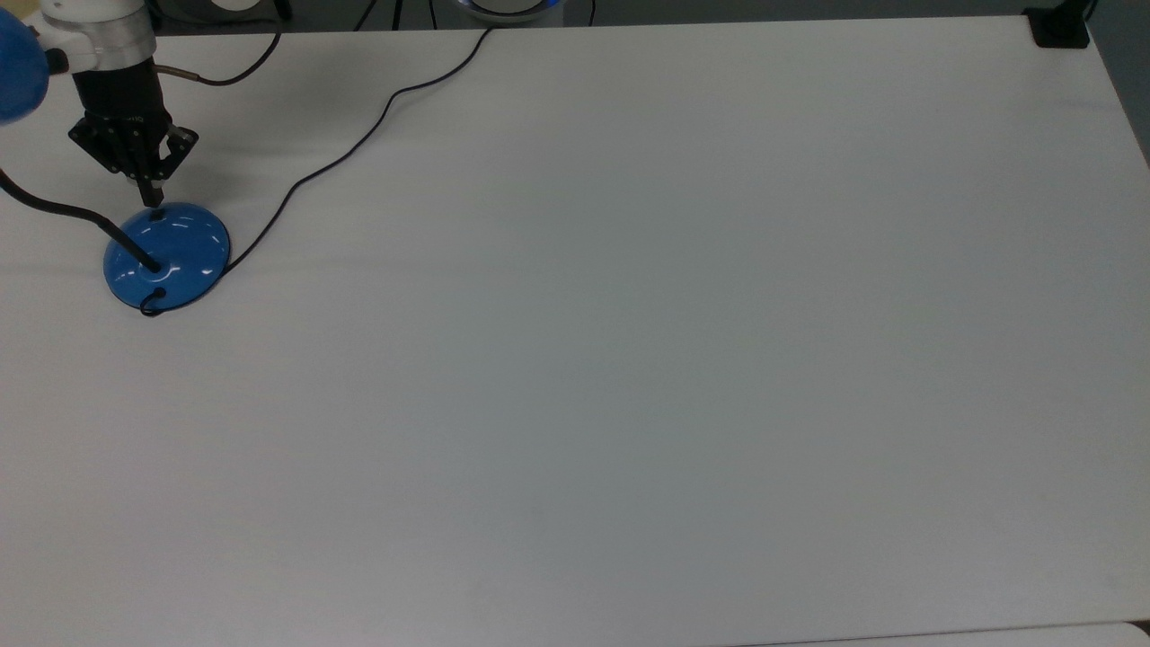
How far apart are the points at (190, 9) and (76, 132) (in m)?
0.231
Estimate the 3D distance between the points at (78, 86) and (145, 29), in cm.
8.8
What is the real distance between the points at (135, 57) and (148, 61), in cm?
3.6
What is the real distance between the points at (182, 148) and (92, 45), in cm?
13.2
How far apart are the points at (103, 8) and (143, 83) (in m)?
0.084
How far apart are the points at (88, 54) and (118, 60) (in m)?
0.024
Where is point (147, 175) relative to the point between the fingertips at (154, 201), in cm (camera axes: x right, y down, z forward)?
1.5, -2.2, -4.1
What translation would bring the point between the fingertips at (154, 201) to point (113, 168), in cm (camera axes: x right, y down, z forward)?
-1.9, -2.8, -4.6
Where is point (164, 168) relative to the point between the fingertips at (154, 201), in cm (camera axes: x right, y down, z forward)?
3.7, -2.8, -4.8
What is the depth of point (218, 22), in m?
0.715
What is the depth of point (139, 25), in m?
0.742
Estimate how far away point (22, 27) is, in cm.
72.2
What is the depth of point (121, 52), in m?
0.740
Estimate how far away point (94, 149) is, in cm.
84.1
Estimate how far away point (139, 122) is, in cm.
81.5
